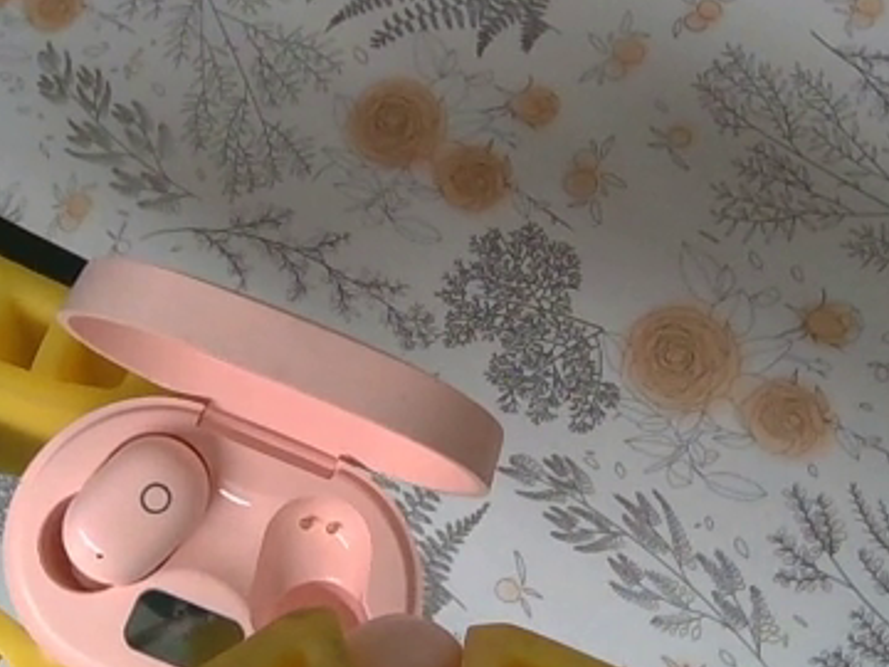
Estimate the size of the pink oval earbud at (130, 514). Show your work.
Real size ≈ 2.2 cm
Opposite edges: (75, 570), (194, 451)
Size in pixels = sqrt((194 - 75)^2 + (570 - 451)^2) = 168 px
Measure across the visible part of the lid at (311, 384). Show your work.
Real size ≈ 5.4 cm
Opposite edges: (72, 291), (497, 457)
Size in pixels = sqrt((497 - 72)^2 + (457 - 291)^2) = 456 px
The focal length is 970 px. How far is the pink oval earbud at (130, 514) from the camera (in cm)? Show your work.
Depth = focal length * real size / size in pixels = 970 * 2.2 / 168 = 12.7 cm
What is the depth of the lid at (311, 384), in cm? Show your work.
Depth = focal length * real size / size in pixels = 970 * 5.4 / 456 = 11.5 cm
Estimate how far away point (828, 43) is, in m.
0.379
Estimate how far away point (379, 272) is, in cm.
38.1
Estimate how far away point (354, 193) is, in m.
0.392
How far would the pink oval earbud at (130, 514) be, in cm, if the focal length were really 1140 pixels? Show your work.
Depth = focal length * real size / size in pixels = 1140 * 2.2 / 168 = 14.9 cm
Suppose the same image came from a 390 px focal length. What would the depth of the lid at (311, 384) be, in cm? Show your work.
Depth = focal length * real size / size in pixels = 390 * 5.4 / 456 = 4.6 cm
